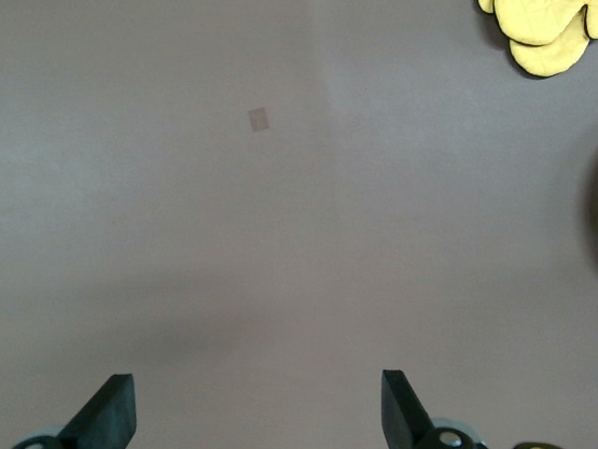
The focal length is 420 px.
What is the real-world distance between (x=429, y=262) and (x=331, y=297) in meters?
0.15

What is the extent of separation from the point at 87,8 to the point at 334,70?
0.35 m

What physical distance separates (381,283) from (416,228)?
0.09 metres

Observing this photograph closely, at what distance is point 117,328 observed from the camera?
23.61 inches

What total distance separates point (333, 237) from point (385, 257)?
79 millimetres

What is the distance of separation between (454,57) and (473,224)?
0.756 ft

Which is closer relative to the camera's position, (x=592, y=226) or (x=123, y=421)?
(x=123, y=421)

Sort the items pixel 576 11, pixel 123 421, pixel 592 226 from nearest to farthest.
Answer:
pixel 123 421 → pixel 576 11 → pixel 592 226

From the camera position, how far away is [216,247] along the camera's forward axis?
23.19 inches

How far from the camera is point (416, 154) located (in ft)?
1.91

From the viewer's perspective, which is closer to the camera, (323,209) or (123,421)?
(123,421)

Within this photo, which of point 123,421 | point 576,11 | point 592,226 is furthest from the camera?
point 592,226

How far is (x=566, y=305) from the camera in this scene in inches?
23.69

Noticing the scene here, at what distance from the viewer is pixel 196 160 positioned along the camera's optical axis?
1.896 ft

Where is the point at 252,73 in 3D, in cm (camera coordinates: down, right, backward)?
(-20.6, -6.4, -56.8)

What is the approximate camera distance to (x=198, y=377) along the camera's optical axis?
60.7 centimetres

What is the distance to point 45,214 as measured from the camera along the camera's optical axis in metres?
0.58

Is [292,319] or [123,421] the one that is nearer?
[123,421]

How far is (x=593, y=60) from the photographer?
57.1 centimetres

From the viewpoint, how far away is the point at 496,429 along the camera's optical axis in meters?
0.62

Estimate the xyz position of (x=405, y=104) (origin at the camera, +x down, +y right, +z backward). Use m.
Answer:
(-0.164, 0.146, -0.574)

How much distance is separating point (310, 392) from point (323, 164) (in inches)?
13.03

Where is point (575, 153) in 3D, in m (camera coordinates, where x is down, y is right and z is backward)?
(-0.098, 0.382, -0.582)
